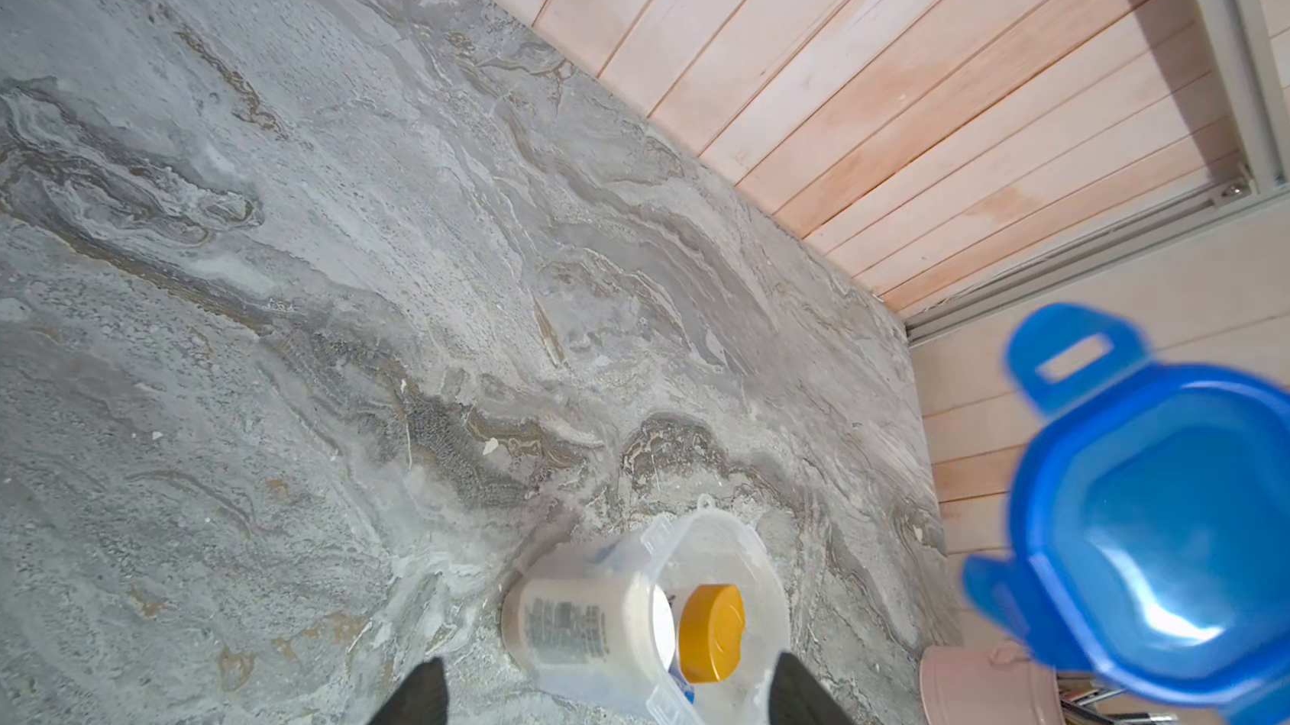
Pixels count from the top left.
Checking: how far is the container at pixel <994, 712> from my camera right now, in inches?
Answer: The depth is 17.9 in.
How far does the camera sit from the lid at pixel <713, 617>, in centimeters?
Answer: The lid at pixel <713, 617> sits about 20.4 cm away.
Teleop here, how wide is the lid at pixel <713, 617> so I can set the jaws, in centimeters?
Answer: Approximately 2.7 cm.
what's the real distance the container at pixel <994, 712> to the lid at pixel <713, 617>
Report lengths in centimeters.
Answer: Around 43.3 cm.
